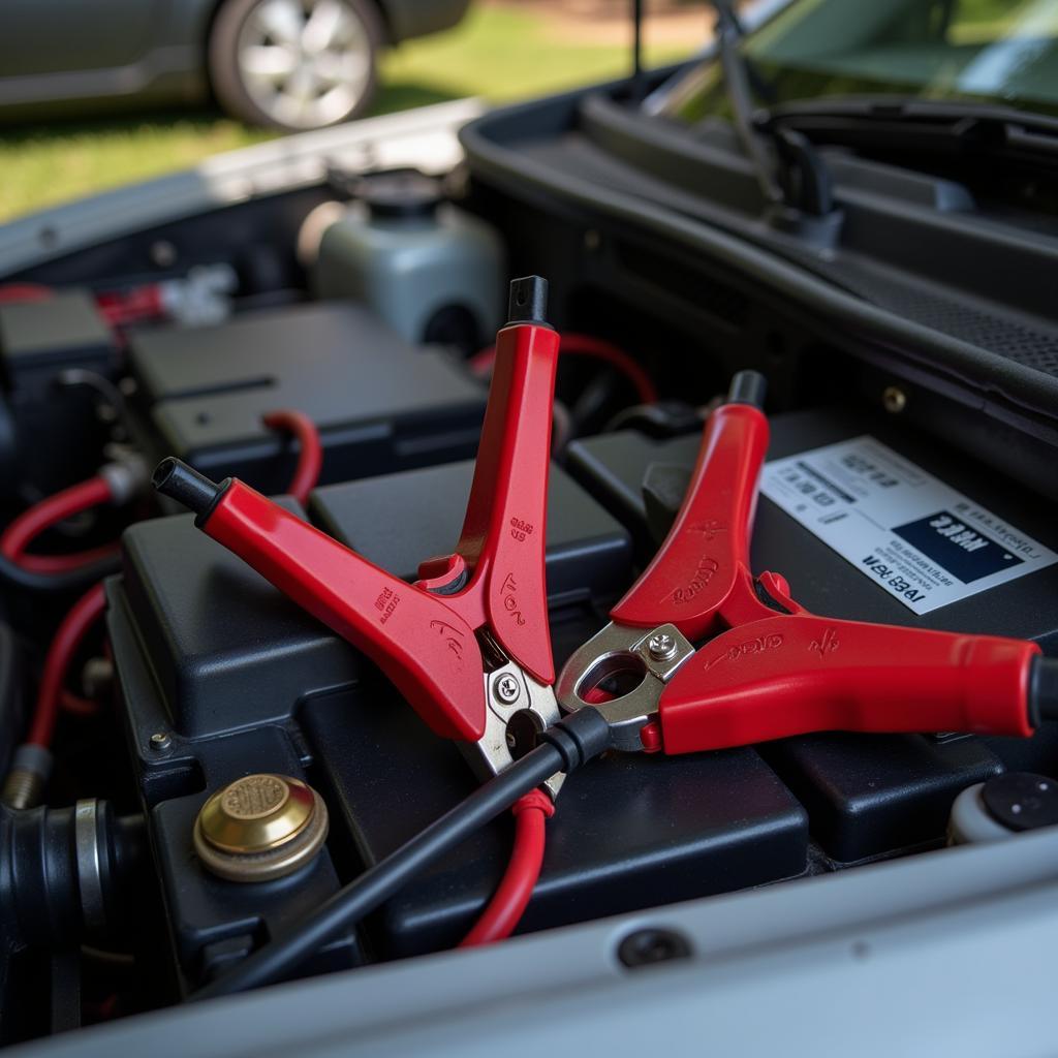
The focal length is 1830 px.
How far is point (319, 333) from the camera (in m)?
0.87
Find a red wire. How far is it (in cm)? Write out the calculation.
Position in the image: (595, 352)
Endpoints: (474, 354), (652, 380)
Span in pixels = sqrt((652 - 474)^2 + (380 - 354)^2) = 180 px
True span ≈ 8.8 cm
Depth = focal length * true span / span in pixels = 1830 * 8.8 / 180 = 89.5 cm
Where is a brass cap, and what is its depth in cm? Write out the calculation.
Position in the image: (260, 828)
Endpoints: (194, 845), (325, 809)
Span in pixels = sqrt((325 - 194)^2 + (845 - 809)^2) = 136 px
True span ≈ 3.8 cm
Depth = focal length * true span / span in pixels = 1830 * 3.8 / 136 = 51.1 cm
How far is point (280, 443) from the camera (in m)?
0.74
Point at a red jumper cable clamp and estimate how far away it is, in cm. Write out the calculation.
Position in the image: (459, 593)
Endpoints: (426, 720), (515, 280)
Span in pixels = sqrt((515 - 426)^2 + (720 - 280)^2) = 449 px
True span ≈ 13.5 cm
Depth = focal length * true span / span in pixels = 1830 * 13.5 / 449 = 55.0 cm
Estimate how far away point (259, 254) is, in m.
1.03
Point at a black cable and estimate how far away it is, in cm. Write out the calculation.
Position in the image: (419, 854)
Endpoints: (190, 998), (603, 721)
Span in pixels = sqrt((603 - 190)^2 + (998 - 721)^2) = 497 px
True span ≈ 13.4 cm
Depth = focal length * true span / span in pixels = 1830 * 13.4 / 497 = 49.3 cm
